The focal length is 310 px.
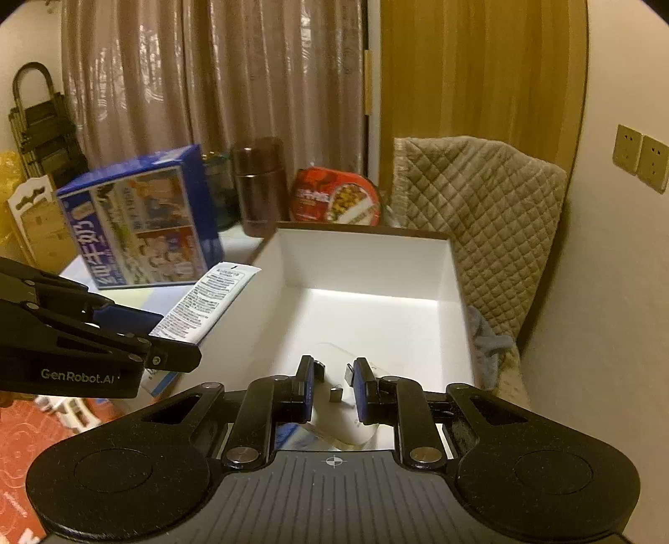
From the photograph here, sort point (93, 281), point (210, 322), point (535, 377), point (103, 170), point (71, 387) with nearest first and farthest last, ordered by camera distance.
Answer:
1. point (71, 387)
2. point (210, 322)
3. point (103, 170)
4. point (93, 281)
5. point (535, 377)

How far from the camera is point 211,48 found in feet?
3.540

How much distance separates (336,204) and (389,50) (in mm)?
345

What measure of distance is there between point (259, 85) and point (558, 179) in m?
1.312

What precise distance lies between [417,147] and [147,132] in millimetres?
1559

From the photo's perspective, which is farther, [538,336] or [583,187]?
[538,336]

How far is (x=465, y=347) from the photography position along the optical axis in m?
0.264

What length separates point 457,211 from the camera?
61.5cm

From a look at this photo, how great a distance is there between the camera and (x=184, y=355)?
0.516ft

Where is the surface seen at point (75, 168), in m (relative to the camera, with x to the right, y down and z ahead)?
(-1.679, -0.786, 1.412)

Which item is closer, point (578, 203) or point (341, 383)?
point (341, 383)

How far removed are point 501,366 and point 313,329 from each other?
1.835ft

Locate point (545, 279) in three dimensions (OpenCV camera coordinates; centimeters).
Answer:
(60.2, -2.8, 74.5)

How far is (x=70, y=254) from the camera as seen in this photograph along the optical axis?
1012 mm

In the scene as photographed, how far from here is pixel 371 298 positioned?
471mm

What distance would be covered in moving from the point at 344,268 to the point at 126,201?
362 millimetres

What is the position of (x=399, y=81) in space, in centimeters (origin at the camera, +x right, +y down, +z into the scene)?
(13.4, -42.0, 52.3)

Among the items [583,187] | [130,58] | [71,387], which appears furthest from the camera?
[130,58]

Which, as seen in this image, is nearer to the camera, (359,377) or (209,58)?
(359,377)

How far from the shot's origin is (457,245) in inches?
26.19

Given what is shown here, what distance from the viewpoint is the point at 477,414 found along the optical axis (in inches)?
2.77

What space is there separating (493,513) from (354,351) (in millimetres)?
359

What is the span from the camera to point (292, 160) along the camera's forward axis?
1445 millimetres
